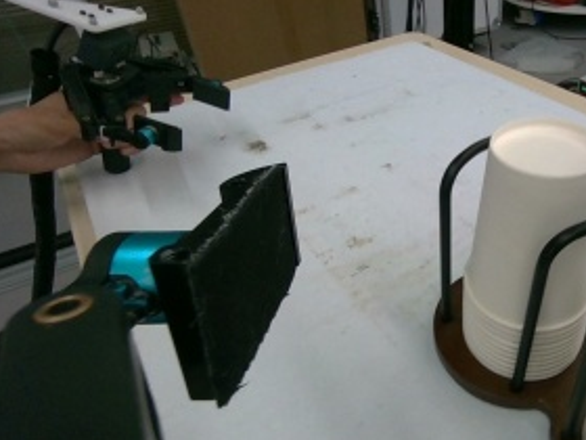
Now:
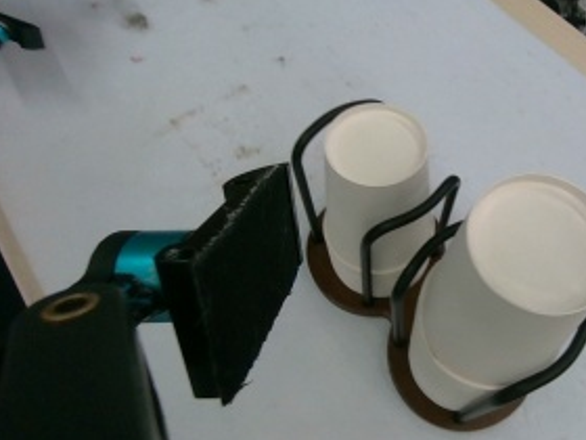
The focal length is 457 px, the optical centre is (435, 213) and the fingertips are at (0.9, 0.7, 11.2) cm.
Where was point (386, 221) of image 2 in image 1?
[563, 231]
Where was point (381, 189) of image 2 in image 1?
[564, 183]
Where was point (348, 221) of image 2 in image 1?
[514, 243]
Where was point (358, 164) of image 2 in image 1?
[528, 162]
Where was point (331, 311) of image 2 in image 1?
[468, 403]
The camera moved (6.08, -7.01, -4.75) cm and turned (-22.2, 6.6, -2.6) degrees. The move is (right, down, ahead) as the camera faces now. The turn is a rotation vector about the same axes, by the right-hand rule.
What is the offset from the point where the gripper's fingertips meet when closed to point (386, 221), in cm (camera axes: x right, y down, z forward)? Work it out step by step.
In image 1: (563, 231)
Lens distortion: small
Without the rotation = (563, 231) rotated by (22.2, -6.6, 2.6) degrees = (516, 54)
Disparity in y = 54 - 221 = -167 px
Pixels from centre = 54 - 213 = -159 px
Depth = (focal length * move down - pixels from centre * move ahead) / disparity = (457 * (-7.01) - (-159) * (-4.75)) / (-167) = (-3203.57 - 755.25) / (-167) = -3958.82 / (-167) = 23.7 cm
Right of the camera = (x - centre x) * depth / focal length = (386 - 435) * 23.7 / 457 = -2.5 cm
Down from the camera = (y - centre y) * depth / focal length = (221 - 213) * 23.7 / 457 = 0.4 cm
From the fingertips = (right, down, depth) - fingertips = (-2.5, 0.4, 23.7) - (0.9, 0.7, 11.2) = (-3.4, -0.3, 12.5) cm
Is that point where the fingertips would close? no
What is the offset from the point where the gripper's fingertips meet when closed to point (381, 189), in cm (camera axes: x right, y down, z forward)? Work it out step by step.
In image 1: (564, 183)
Lens distortion: small
Without the rotation = (564, 183) rotated by (22.2, -6.6, 2.6) degrees = (524, 0)
Disparity in y = 0 - 189 = -189 px
Pixels from centre = 0 - 213 = -213 px
Depth = (focal length * move down - pixels from centre * move ahead) / disparity = (457 * (-7.01) - (-213) * (-4.75)) / (-189) = (-3203.57 - 1011.75) / (-189) = -4215.32 / (-189) = 22.3 cm
Right of the camera = (x - centre x) * depth / focal length = (381 - 435) * 22.3 / 457 = -2.6 cm
Down from the camera = (y - centre y) * depth / focal length = (189 - 213) * 22.3 / 457 = -1.2 cm
From the fingertips = (right, down, depth) - fingertips = (-2.6, -1.2, 22.3) - (0.9, 0.7, 11.2) = (-3.5, -1.9, 11.1) cm
Is that point where the fingertips would close? no
